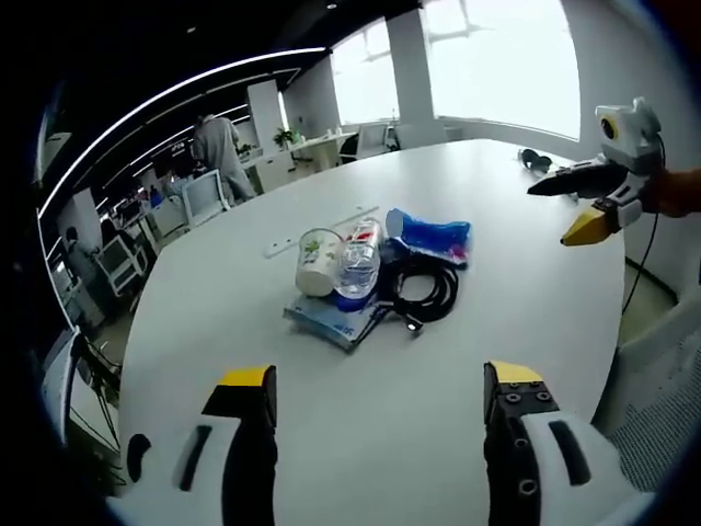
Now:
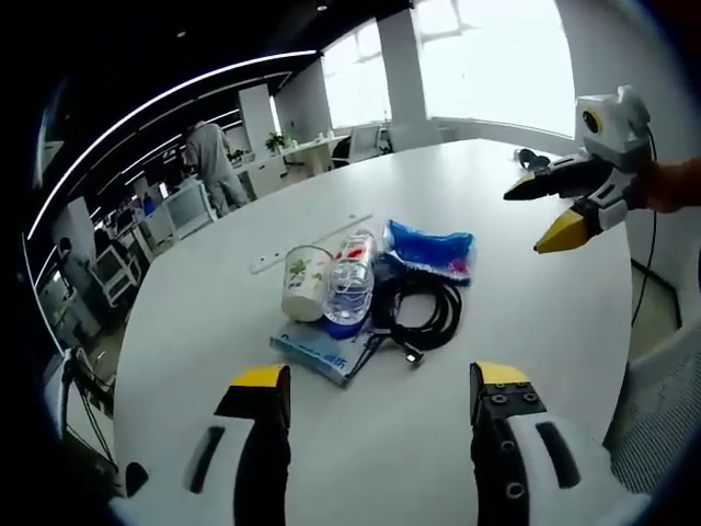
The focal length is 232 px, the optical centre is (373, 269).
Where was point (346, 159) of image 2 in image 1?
[354, 155]
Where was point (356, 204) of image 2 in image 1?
[364, 197]
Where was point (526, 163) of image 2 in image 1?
[528, 163]
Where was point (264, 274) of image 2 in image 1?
[276, 258]
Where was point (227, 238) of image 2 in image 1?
[237, 228]
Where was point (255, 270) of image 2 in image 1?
[268, 254]
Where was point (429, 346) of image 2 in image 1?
[429, 319]
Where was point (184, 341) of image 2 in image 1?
[197, 318]
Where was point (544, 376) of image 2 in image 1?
[535, 350]
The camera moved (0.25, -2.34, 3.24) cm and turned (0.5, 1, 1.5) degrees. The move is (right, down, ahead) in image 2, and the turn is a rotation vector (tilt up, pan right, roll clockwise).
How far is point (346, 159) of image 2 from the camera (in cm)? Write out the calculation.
Same point in image 1: (354, 155)
Lens distortion: too large to triangulate
Depth by eye ~ 226.0 cm
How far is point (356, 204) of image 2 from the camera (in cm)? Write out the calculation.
Same point in image 1: (364, 197)
Lens distortion: small
Corrected for the turn = (364, 197) rotated by (-0.5, -1, -1.5) degrees = (358, 199)
Shift in y = 199 - 204 = -5 px, too small to triangulate
Depth by eye ~ 60.6 cm
